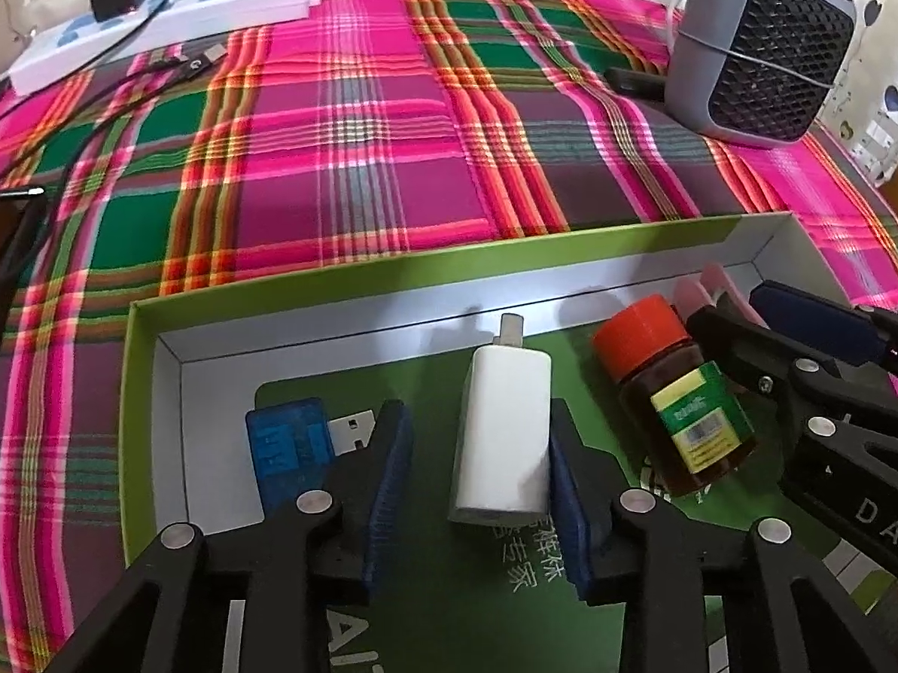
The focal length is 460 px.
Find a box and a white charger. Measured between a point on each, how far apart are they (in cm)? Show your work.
Box: at (350, 293), depth ≈ 12.3 cm
White charger: at (503, 436), depth ≈ 9.7 cm
Offset across the image ≈ 5.0 cm
Depth offset = 12.3 - 9.7 = 2.6 cm
Total distance = sqrt(offset across the image^2 + depth offset^2) = sqrt(5.0^2 + 2.6^2) = 5.6 cm
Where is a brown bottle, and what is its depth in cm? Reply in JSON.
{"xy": [678, 403], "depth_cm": 11.2}
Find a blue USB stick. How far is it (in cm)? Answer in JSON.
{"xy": [289, 445], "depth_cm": 10.5}
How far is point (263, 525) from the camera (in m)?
0.069
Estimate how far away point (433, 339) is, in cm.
14.3
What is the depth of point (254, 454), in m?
0.102
